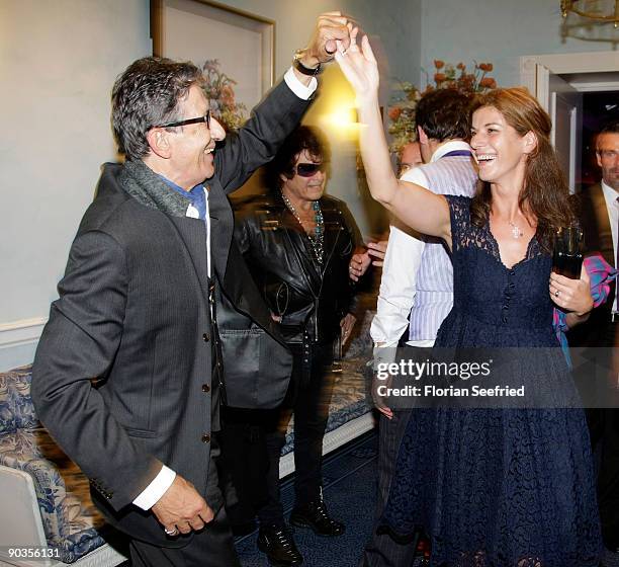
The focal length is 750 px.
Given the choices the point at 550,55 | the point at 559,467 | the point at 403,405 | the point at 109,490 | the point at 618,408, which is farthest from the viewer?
the point at 550,55

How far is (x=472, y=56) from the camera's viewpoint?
6730 millimetres

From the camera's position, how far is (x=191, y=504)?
1.59 m

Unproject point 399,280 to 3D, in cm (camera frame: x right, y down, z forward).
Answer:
(28, -1, 238)

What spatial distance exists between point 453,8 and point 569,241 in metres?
5.44

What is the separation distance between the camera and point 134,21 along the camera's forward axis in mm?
3646

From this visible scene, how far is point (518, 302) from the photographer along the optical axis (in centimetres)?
200

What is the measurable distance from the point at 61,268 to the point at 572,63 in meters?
4.80

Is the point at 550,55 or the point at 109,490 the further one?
the point at 550,55

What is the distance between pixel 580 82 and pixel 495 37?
3.41ft

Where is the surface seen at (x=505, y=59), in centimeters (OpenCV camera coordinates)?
(172, -196, 659)

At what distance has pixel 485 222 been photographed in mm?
2061

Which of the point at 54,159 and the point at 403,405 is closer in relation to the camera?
the point at 403,405

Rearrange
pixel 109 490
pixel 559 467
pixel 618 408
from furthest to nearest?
pixel 618 408
pixel 559 467
pixel 109 490

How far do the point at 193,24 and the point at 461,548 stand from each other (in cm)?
305

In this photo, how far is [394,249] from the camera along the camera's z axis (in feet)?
7.82

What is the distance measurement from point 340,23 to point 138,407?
3.39 feet

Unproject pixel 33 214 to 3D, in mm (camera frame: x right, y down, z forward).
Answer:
(-1191, -299, 3250)

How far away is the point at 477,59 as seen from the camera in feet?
22.0

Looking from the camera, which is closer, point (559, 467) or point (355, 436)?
point (559, 467)

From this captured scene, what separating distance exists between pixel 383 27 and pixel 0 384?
4.40m

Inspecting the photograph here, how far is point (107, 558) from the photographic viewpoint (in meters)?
2.78

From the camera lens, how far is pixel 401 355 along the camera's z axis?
8.03 ft
